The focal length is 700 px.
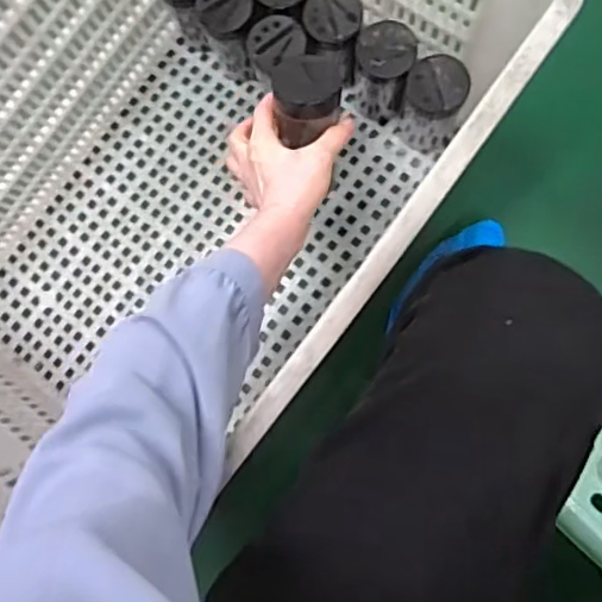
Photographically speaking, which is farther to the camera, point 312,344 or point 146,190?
point 146,190

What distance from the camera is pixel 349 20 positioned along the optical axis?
710 mm

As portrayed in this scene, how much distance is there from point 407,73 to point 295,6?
13.7cm

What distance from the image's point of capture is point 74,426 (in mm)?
394

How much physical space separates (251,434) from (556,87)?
2.099ft

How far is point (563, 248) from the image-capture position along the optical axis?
920 millimetres

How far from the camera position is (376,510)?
463mm

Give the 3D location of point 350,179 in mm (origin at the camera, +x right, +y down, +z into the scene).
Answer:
(57, -149, 845)

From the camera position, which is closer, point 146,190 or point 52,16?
point 52,16

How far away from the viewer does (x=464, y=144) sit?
0.499 metres

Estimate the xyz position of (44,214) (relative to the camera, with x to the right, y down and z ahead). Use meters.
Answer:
(-0.329, -0.111, 0.863)

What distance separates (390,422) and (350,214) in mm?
424

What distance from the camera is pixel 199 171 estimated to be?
86.0 centimetres

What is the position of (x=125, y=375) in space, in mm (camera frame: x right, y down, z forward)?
(-112, 46, 438)

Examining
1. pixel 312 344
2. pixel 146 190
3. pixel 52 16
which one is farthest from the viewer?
pixel 146 190

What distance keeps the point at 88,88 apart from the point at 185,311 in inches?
17.19

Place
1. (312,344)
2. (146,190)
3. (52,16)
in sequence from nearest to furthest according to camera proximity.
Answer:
(312,344) < (52,16) < (146,190)

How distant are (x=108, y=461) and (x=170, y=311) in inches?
5.12

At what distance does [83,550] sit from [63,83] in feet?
1.942

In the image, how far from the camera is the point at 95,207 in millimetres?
861

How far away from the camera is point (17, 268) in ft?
2.825

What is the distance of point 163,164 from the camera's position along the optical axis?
0.861 metres
